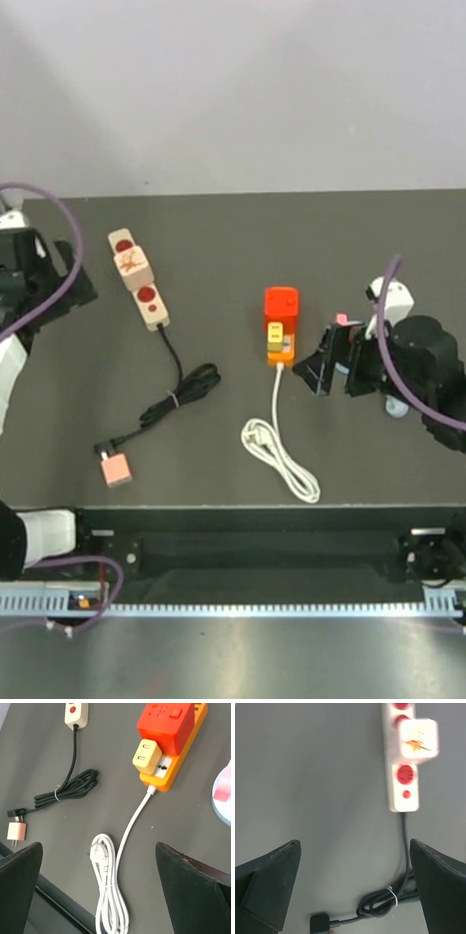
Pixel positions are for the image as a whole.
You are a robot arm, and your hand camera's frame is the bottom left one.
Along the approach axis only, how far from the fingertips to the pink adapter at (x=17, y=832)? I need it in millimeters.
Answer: 190 millimeters
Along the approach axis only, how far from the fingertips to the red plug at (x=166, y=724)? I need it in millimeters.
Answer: 174 millimeters
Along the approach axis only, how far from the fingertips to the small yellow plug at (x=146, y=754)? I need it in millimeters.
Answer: 167 millimeters
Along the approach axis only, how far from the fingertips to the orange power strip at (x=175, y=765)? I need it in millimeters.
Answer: 177 millimeters
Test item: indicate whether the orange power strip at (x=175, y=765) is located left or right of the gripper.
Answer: Right
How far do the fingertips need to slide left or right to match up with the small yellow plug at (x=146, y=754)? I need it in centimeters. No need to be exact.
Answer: 7 centimeters right
